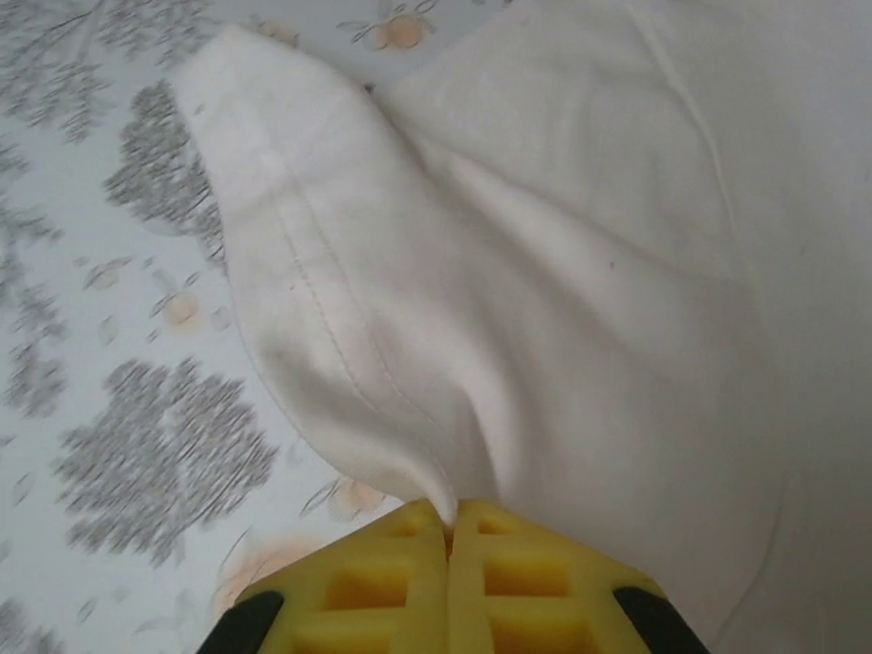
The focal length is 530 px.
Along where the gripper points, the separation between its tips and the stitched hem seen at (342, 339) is 5.5 centimetres.
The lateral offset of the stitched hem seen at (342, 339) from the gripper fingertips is 2.6 centimetres to the left.
